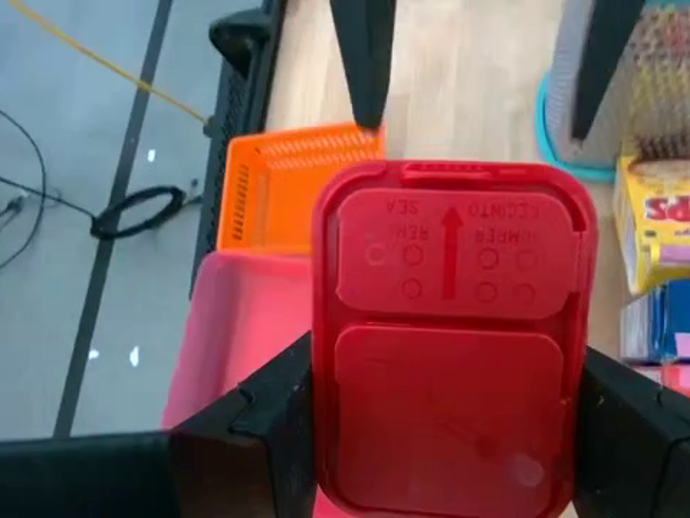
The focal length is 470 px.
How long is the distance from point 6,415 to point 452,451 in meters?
1.998

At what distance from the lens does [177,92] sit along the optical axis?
175.8 cm

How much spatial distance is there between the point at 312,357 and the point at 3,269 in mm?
2155

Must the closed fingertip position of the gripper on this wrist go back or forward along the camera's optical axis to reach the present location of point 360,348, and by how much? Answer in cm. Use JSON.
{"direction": "back", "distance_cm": 2.9}

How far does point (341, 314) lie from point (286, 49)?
0.512m

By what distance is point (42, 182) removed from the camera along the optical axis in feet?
6.221

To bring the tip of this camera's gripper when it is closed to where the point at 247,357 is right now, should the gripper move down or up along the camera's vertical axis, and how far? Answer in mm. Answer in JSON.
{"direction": "down", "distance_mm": 73}

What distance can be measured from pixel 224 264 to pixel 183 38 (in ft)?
5.590

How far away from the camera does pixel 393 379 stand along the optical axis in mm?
79

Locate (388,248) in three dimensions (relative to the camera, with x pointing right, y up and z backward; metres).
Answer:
(0.007, 0.002, -0.076)

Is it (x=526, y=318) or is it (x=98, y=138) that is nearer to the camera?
(x=526, y=318)

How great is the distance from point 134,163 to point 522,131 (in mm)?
1633

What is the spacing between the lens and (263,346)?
1.459ft

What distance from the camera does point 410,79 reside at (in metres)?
0.462

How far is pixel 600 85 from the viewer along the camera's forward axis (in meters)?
0.105

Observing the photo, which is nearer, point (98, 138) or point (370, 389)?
point (370, 389)

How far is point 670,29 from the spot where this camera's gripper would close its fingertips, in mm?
250

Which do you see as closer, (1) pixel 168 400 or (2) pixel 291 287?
(1) pixel 168 400

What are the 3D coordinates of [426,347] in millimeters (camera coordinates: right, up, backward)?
(14, -15, -77)

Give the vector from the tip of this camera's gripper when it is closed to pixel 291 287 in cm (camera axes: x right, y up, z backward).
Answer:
(-7.1, -0.7, -34.0)

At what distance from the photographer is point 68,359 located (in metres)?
1.614

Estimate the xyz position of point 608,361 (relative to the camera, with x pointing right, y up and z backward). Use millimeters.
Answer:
(48, -19, -80)

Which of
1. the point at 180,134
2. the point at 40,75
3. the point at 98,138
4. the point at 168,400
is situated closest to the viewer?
the point at 168,400

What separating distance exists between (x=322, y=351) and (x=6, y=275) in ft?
7.004

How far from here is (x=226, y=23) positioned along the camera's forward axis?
1.691ft

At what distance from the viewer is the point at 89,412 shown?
5.009 ft

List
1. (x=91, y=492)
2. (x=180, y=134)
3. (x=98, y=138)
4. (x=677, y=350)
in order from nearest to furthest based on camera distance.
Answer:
1. (x=91, y=492)
2. (x=677, y=350)
3. (x=180, y=134)
4. (x=98, y=138)
